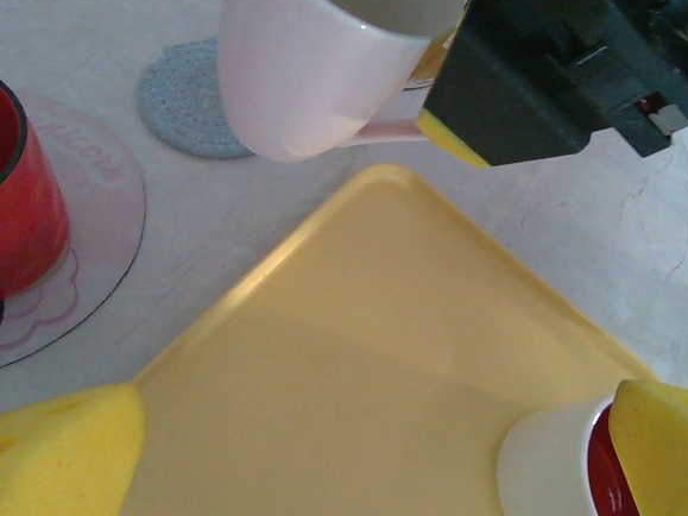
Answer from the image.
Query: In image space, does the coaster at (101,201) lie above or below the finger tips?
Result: above
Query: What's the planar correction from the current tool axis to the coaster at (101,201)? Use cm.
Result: left: 16.0 centimeters, down: 3.1 centimeters
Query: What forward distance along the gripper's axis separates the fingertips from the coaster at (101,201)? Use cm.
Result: 18.5 centimeters
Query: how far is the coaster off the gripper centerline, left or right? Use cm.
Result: left: 16.0 centimeters
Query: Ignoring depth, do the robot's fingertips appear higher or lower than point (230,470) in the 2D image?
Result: higher
